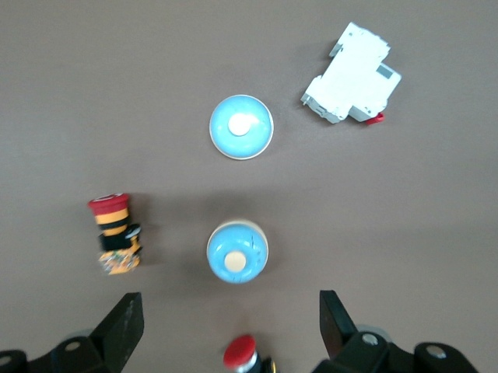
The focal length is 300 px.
Turn the picture upside down. Is the white circuit breaker now to the left or right of the red push button at x=241, y=353? -> left
If the red push button at x=241, y=353 is tapped gently on its left side as the camera sees it, so it shifts a bit, are the white circuit breaker and the red push button at x=241, y=353 closer together or further apart afterwards? -> closer together
If y coordinates were measured upward from the bottom edge of the photo, which of the red push button at x=241, y=353 or the white circuit breaker would have the larger y? -> the white circuit breaker
